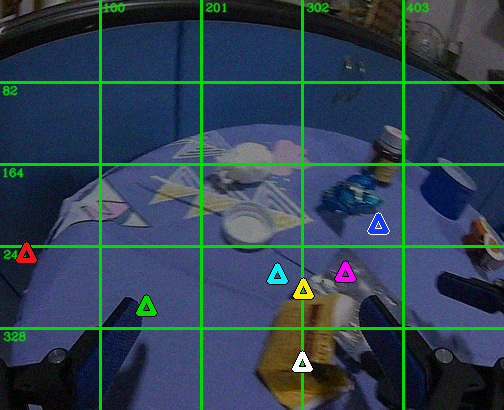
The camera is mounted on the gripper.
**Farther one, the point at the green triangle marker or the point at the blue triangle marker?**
The point at the blue triangle marker

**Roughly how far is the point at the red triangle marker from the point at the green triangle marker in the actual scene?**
33.3 cm

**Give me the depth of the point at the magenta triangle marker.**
16.8 cm

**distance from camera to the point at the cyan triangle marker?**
18.5 cm

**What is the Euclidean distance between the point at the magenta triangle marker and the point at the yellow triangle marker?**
3.1 cm

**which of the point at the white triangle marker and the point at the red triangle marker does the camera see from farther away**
The point at the red triangle marker

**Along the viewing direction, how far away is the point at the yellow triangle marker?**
17.4 cm

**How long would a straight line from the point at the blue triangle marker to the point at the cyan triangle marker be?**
13.2 cm

